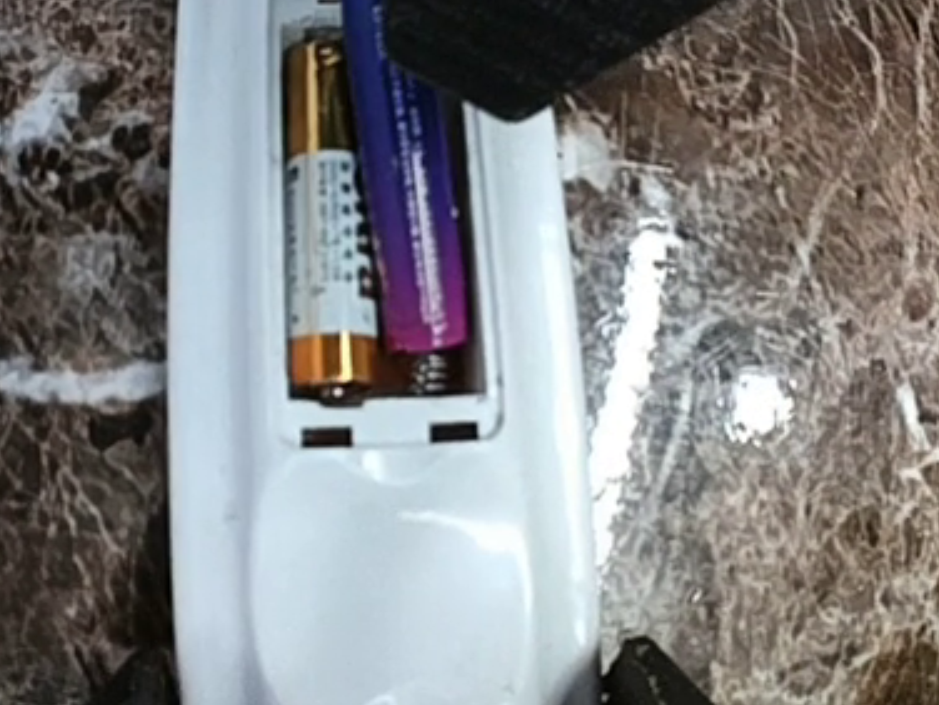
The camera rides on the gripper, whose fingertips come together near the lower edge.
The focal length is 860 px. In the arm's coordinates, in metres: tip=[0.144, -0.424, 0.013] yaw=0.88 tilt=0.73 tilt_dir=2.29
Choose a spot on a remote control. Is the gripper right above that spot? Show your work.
Remote control: at (385, 593)
Going straight down, the gripper lands at: (397, 688)
Offset right in the picture ≈ -0.002 m
Offset up in the picture ≈ 0.014 m
Picture right, in the arm's axes = (cos(yaw), sin(yaw)) = (cos(0.88), sin(0.88)) = (0.637, 0.771)
Picture up, in the arm's axes = (-sin(yaw), cos(yaw)) = (-0.771, 0.637)
Move = offset right × picture right + offset up × picture up = -0.002 × (0.637, 0.771) + 0.014 × (-0.771, 0.637) = (-0.012, 0.007) m
Target = tip + move = (0.144, -0.424) + (-0.012, 0.007) = (0.132, -0.417) m
Length of the move = √((-0.012)² + 0.007²) = 0.014 m
Lined up (within 0.02 m)? 0.014 < 0.02, so yes
